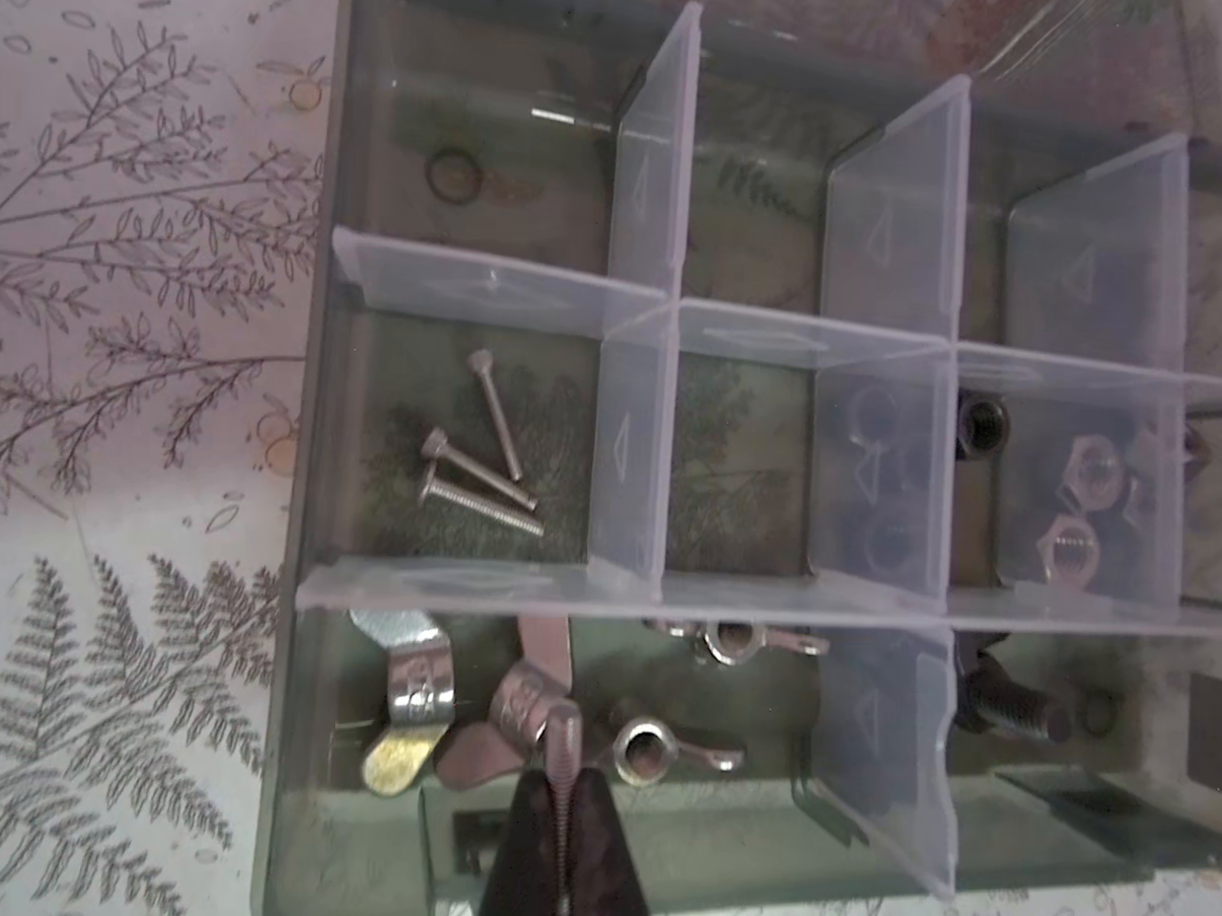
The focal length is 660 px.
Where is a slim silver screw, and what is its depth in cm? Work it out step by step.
Pixel: (437, 448)
Edge pixels: (426, 439), (536, 505)
Apparent span = √((536 - 426)² + (505 - 439)²) = 128 px
Physical span ≈ 3.4 cm
Depth = focal length × physical span / apparent span = 660 × 3.4 / 128 = 17.5 cm
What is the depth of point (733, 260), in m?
0.203
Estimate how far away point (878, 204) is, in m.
0.189
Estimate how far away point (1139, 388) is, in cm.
18.1
